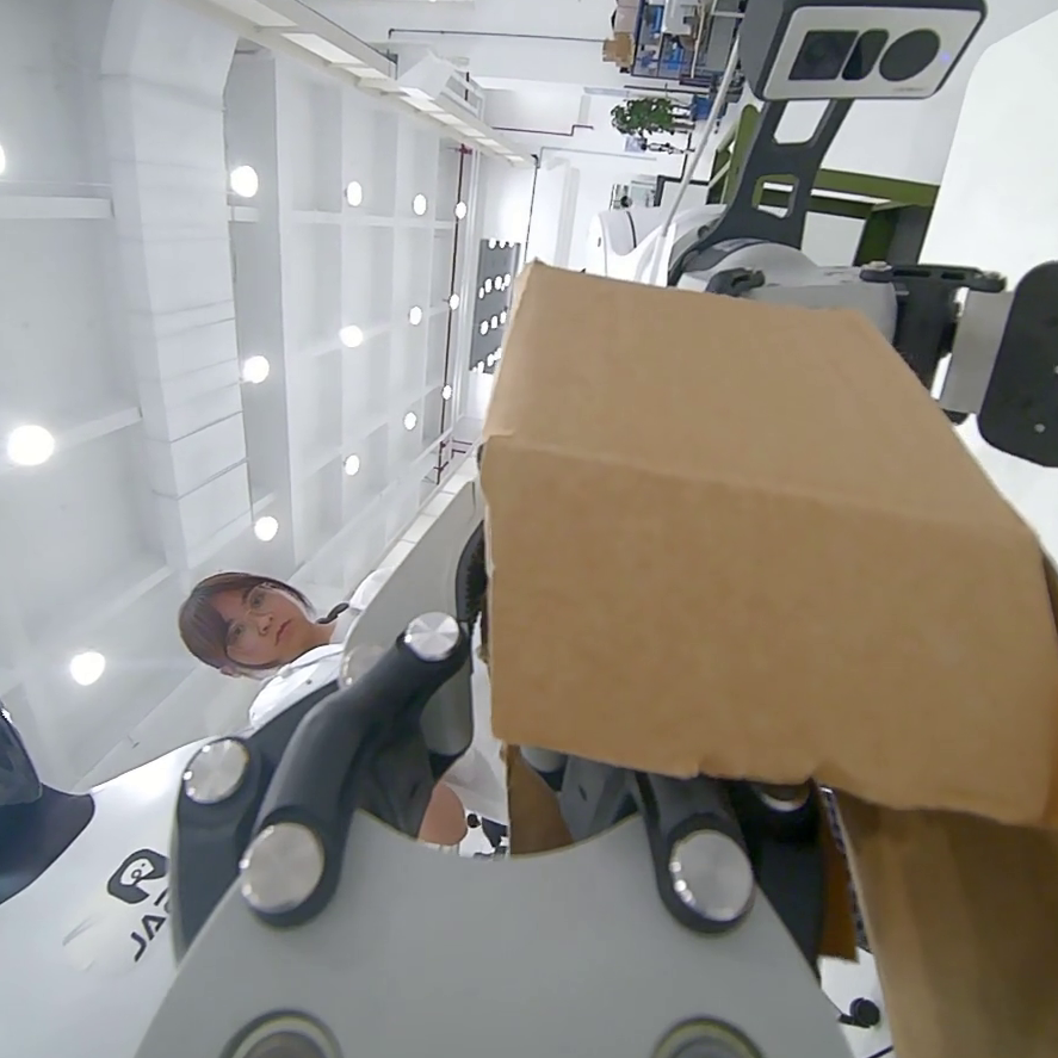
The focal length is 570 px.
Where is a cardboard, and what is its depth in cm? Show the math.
Pixel: (754, 560)
Opposite edges: (486, 503), (1045, 584)
Size in pixels = √((1045 - 486)² + (584 - 503)²) = 565 px
Real size ≈ 6.9 cm
Depth = focal length · real size / size in pixels = 570 · 6.9 / 565 = 7.0 cm
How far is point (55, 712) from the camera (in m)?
3.71
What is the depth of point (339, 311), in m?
5.55
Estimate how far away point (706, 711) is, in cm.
6.4
